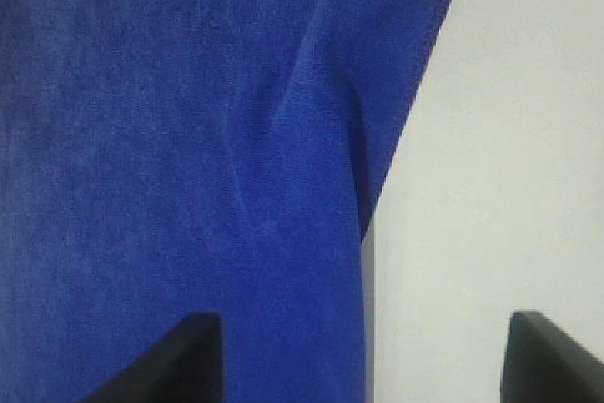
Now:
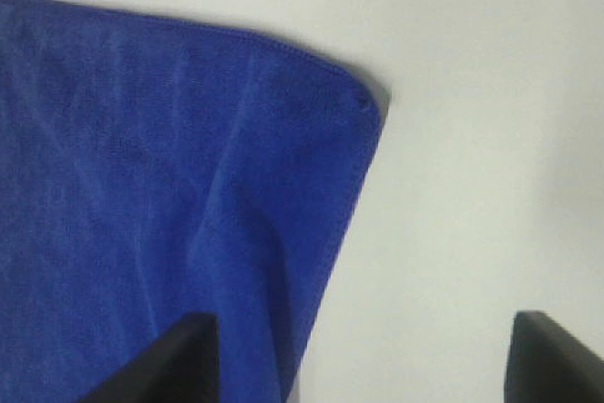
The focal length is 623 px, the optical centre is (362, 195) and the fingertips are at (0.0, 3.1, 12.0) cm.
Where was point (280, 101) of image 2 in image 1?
out of view
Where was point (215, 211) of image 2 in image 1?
[304, 71]
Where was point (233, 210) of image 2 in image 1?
[322, 68]
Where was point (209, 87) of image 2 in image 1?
out of view
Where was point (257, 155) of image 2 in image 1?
[346, 16]
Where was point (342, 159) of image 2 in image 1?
[418, 19]
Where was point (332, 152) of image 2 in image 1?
[409, 13]
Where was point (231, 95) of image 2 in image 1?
out of view
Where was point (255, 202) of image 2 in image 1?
[338, 64]
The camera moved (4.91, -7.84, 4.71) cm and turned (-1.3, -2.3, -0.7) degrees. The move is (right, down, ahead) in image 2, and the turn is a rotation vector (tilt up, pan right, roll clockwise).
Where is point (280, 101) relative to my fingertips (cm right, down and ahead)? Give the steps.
Match in image 1: out of view, so can't triangulate
Depth by eye ≈ 26.2 cm
Right of the camera = (x - centre x) × depth / focal length = (280 - 362) × 26.2 / 623 = -3.4 cm
Down from the camera = (y - centre y) × depth / focal length = (101 - 195) × 26.2 / 623 = -4.0 cm
From the fingertips = (right, down, depth) - fingertips = (-3.4, -4.0, 26.2) - (0.0, 3.1, 12.0) = (-3.4, -7.1, 14.2) cm
Between the fingers? no
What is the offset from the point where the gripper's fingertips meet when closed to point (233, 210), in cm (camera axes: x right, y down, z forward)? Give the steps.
Match in image 1: (322, 68)
Lens distortion: small
Corrected for the turn = (322, 68) rotated by (1.3, 2.3, 0.7) degrees = (349, 53)
Disparity in y = 53 - 210 = -157 px
Pixels from centre = 53 - 195 = -142 px
Depth = (focal length × move down - pixels from centre × move ahead) / disparity = (623 × (-7.84) - (-142) × 4.71) / (-157) = (-4884.32 - (-668.82)) / (-157) = -4215.5 / (-157) = 26.9 cm
Right of the camera = (x - centre x) × depth / focal length = (233 - 362) × 26.9 / 623 = -5.6 cm
Down from the camera = (y - centre y) × depth / focal length = (210 - 195) × 26.9 / 623 = 0.6 cm
From the fingertips = (right, down, depth) - fingertips = (-5.6, 0.6, 26.9) - (0.0, 3.1, 12.0) = (-5.6, -2.5, 14.9) cm
Between the fingers? no
